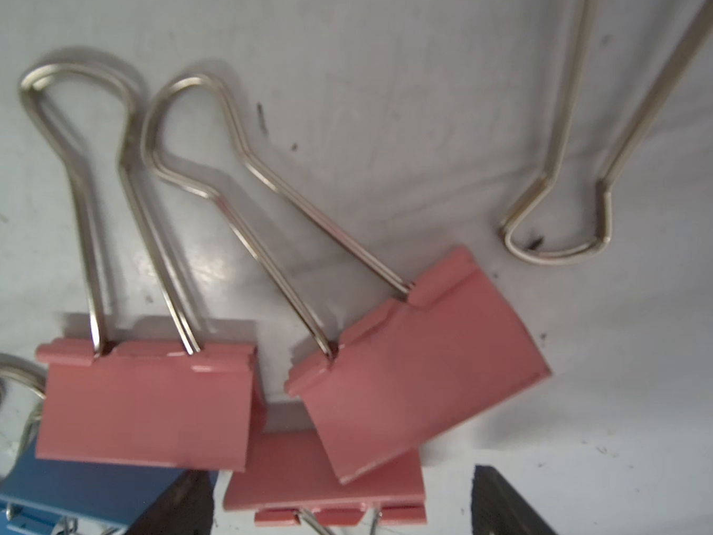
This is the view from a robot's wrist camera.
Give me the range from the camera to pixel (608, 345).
8.2 cm
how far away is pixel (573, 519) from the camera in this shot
11.5 cm
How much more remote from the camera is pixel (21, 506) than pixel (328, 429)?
3.5 cm
